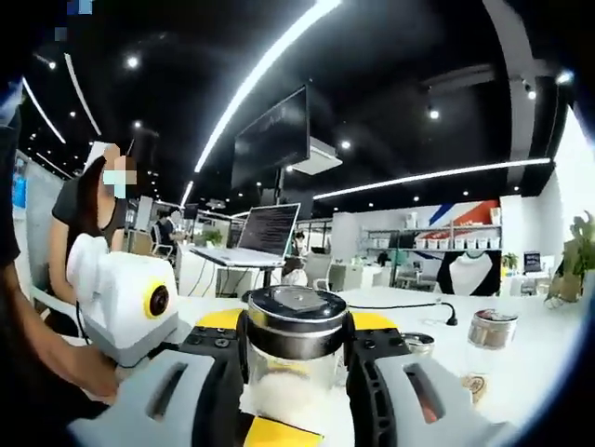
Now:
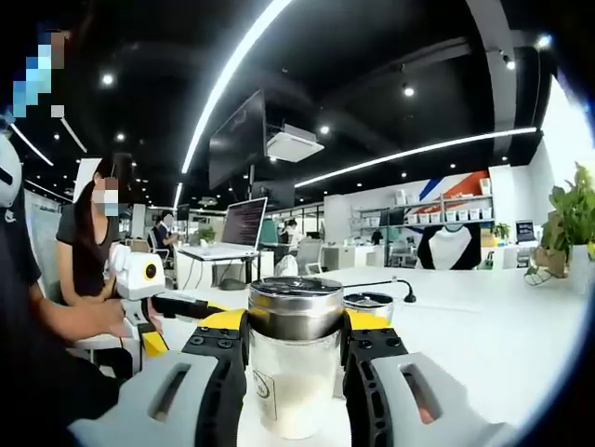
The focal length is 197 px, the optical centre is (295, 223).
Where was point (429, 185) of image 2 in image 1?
[440, 211]
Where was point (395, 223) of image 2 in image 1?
[405, 246]
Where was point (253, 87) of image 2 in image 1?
[280, 91]
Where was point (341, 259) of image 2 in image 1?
[348, 277]
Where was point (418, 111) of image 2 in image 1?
[439, 135]
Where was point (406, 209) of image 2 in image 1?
[416, 233]
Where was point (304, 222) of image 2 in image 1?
[310, 236]
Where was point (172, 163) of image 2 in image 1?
[185, 160]
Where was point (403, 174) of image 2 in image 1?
[416, 198]
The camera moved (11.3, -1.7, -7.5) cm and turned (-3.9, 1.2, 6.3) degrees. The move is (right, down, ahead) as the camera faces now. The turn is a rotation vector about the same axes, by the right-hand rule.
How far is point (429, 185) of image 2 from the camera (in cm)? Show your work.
Match in image 1: (440, 211)
Lens distortion: too large to triangulate
Depth by eye ≈ 431.7 cm
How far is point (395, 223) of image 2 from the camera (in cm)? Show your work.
Match in image 1: (405, 246)
Lens distortion: too large to triangulate
Depth by eye ≈ 347.6 cm
